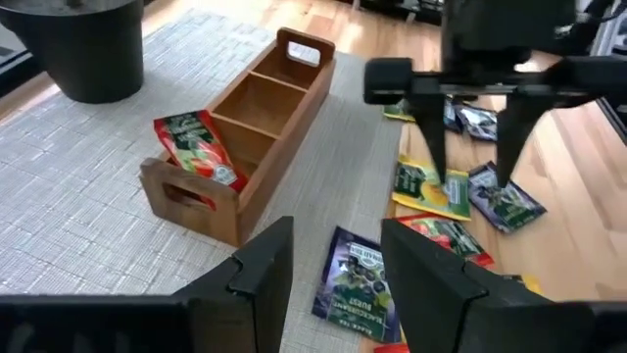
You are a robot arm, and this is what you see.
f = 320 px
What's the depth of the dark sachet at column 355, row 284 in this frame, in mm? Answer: Approx. 244 millimetres
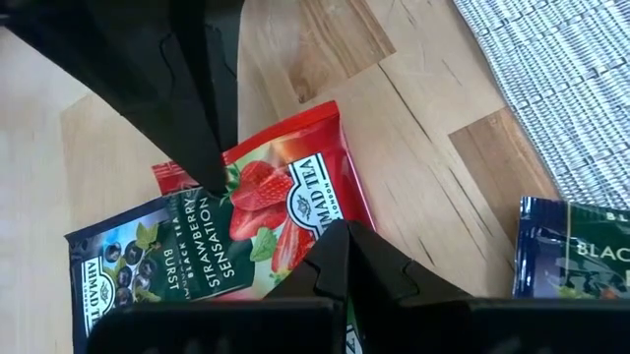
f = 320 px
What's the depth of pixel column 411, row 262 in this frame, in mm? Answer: Approx. 73 millimetres
